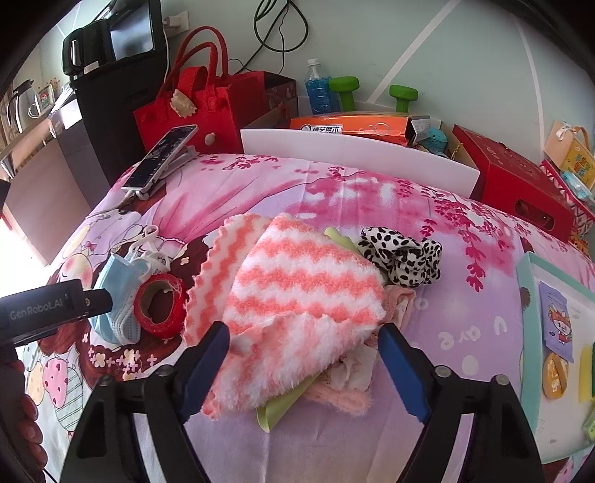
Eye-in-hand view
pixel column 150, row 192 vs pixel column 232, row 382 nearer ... Pixel column 232, row 382.
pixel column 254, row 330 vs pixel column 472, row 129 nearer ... Pixel column 254, row 330.
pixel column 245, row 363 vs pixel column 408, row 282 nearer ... Pixel column 245, row 363.
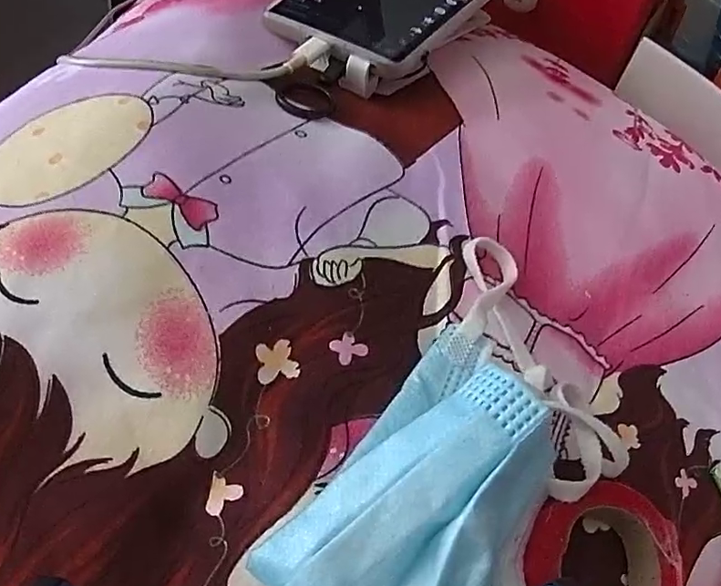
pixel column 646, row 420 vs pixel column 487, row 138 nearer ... Pixel column 646, row 420.
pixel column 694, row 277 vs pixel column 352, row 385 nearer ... Pixel column 352, row 385.
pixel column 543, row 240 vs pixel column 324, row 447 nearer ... Pixel column 324, row 447.
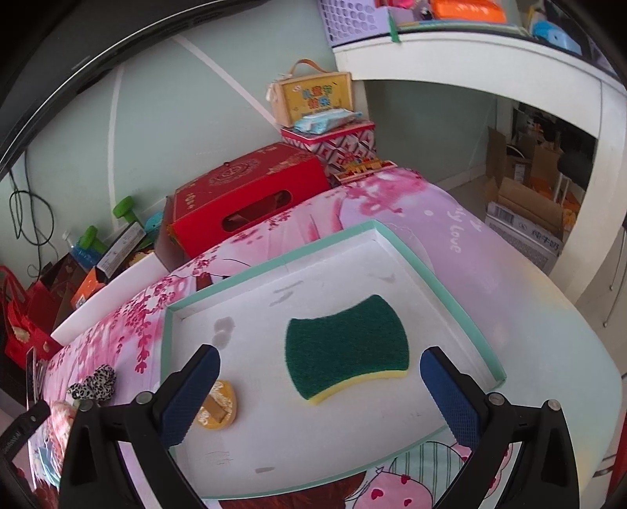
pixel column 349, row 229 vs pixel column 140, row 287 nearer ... Pixel column 349, row 229.
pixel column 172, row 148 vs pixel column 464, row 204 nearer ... Pixel column 172, row 148.
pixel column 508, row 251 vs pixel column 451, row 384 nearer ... Pixel column 451, row 384.
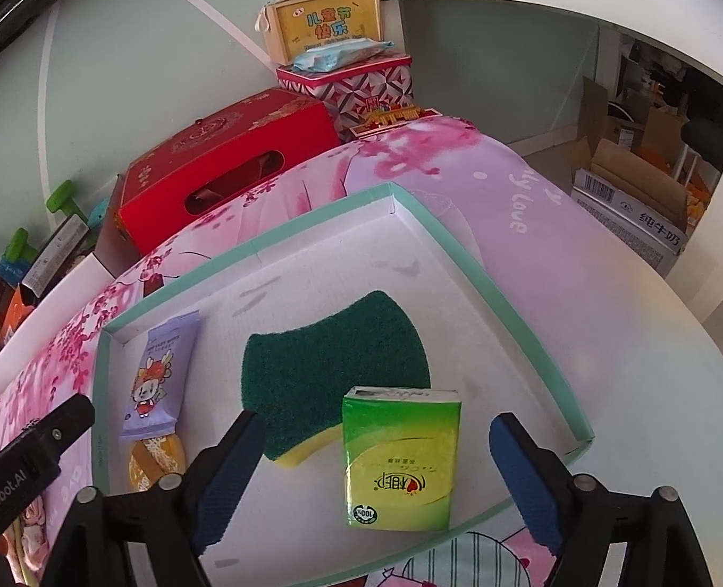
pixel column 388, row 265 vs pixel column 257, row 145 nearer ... Pixel column 388, row 265.
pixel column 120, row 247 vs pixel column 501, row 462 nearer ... Pixel column 501, row 462.
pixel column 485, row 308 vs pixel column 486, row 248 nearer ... Pixel column 485, row 308.
